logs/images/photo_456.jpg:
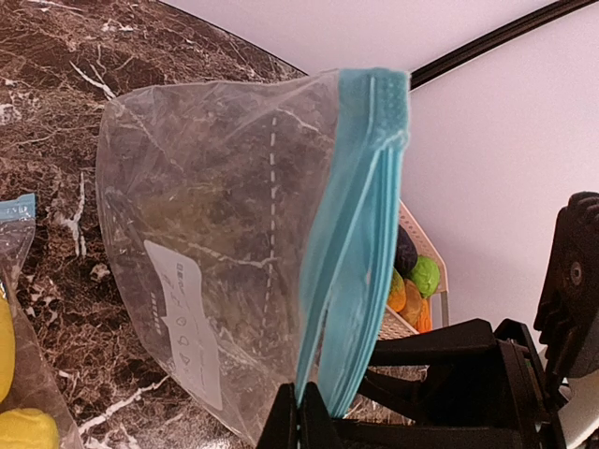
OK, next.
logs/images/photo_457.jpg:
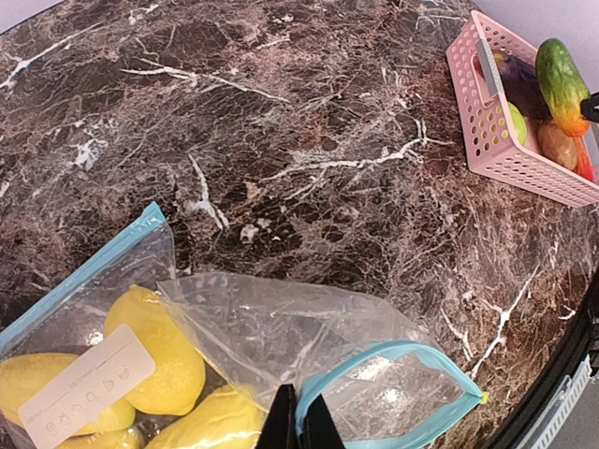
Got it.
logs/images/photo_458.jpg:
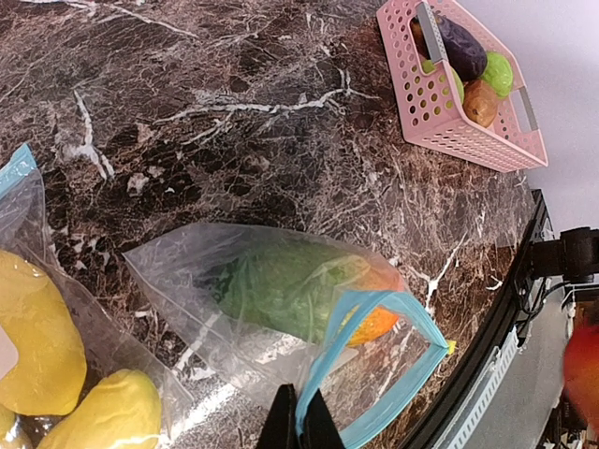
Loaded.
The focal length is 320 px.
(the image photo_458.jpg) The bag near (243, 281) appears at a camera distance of 0.198 meters.
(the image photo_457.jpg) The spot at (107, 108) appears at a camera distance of 0.247 meters.
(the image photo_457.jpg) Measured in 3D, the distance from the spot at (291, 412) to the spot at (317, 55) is 0.335 meters.
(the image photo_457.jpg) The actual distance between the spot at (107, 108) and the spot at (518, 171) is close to 0.429 meters.
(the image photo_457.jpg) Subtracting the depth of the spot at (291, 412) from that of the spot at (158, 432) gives 0.096 meters.
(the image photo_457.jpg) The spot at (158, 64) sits 0.269 meters from the camera.
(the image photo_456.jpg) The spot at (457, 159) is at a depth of 0.672 meters.
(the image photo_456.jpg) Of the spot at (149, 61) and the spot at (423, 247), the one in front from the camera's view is the spot at (149, 61).
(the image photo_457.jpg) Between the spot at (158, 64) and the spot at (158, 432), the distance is 0.315 meters.
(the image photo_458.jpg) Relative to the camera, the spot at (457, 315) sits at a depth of 0.330 meters.
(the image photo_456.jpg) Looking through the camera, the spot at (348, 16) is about 0.505 meters away.
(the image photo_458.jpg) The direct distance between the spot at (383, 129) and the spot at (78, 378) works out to 0.324 meters.
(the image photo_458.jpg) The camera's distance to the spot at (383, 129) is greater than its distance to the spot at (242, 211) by 0.087 meters.
